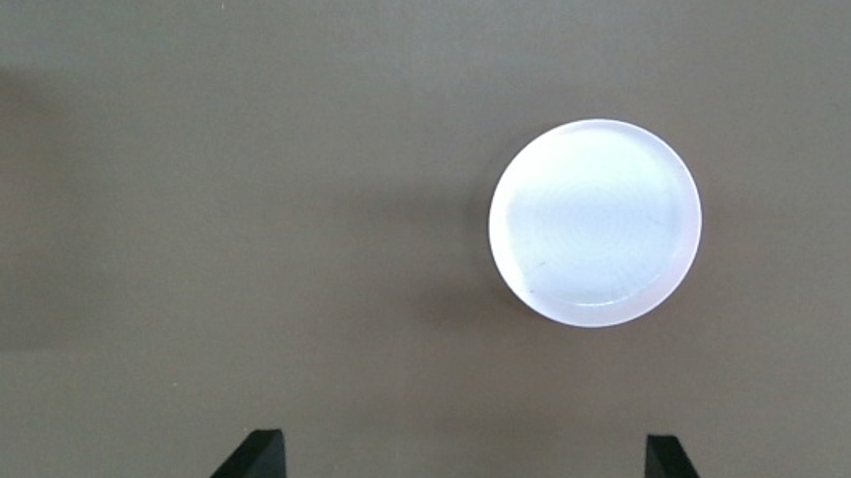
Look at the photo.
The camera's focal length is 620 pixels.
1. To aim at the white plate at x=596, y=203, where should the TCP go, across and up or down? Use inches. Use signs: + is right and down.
(3.6, -1.4)
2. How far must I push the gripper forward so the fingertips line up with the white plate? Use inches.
15.2
